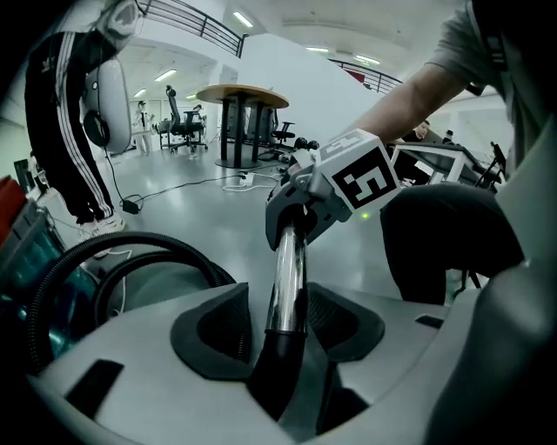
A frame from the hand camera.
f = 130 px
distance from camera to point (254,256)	476mm
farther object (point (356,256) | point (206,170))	point (206,170)
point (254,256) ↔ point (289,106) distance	4032mm
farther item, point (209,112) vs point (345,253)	point (209,112)
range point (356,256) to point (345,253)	60mm
